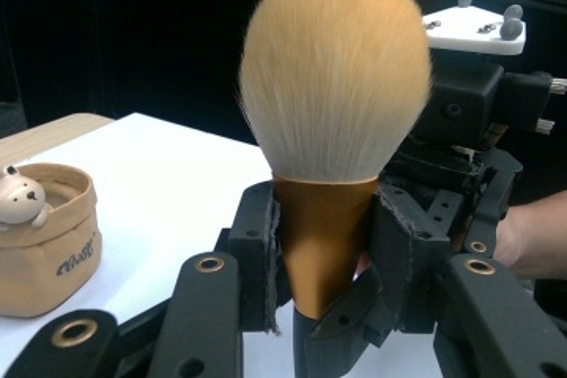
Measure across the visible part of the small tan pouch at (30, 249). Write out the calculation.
Actual span ~ 10.9 cm
Edge pixels: (30, 164), (30, 317)
Span in the image = 317 - 164 = 153 px
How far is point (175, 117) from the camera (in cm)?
104.1
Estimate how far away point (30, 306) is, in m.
0.222
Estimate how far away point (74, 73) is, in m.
1.103
